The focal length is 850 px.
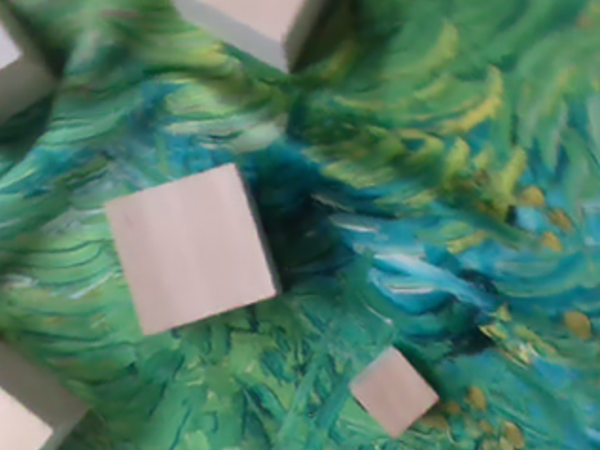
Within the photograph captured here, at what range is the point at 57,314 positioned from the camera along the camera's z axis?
1.379ft

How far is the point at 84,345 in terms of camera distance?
0.419m

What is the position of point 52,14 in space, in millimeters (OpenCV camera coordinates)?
(-122, -104, 429)

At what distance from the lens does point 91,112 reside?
1.325 ft

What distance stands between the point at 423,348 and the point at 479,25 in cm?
16.3

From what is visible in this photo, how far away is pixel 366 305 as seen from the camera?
41.7 cm

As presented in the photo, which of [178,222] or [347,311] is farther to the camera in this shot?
[347,311]

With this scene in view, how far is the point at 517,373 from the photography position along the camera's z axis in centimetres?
41.4

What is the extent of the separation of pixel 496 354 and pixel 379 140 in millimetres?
120

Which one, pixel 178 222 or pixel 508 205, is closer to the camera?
pixel 178 222

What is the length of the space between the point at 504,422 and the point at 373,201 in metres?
0.125

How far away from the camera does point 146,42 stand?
0.420 m

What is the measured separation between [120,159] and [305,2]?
118 mm

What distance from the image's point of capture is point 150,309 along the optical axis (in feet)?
1.192

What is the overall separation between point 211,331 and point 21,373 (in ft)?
0.290

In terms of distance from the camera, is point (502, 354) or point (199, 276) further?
point (502, 354)

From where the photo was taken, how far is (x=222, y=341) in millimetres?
419

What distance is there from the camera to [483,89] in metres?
0.424

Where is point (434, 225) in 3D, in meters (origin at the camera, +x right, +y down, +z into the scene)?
(0.065, 0.000, 0.414)

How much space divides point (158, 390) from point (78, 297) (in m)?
0.060

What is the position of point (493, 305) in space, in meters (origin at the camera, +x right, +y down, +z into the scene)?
(0.094, 0.039, 0.414)
